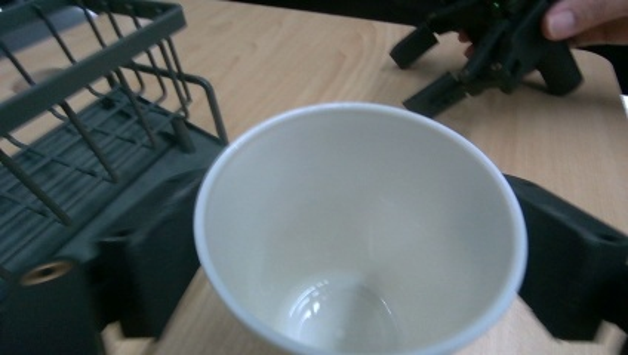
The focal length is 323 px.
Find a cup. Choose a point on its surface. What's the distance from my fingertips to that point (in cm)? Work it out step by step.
Where the fingertips would meet: pixel (341, 199), depth ~ 11.4 cm
Cup: pixel (356, 222), depth ~ 12.5 cm
Forward = object depth - fingertip depth = 12.5 - 11.4 = 1.1 cm
Right of the fingertips ~ 0.7 cm
Down from the fingertips ~ 1.0 cm
Straight-line distance = sqrt(forward**2 + right**2 + down**2) = sqrt(1.1**2 + 0.7**2 + 1.0**2) = 1.6 cm
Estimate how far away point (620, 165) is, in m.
0.216
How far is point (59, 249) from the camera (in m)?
0.160
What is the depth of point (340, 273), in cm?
13.8
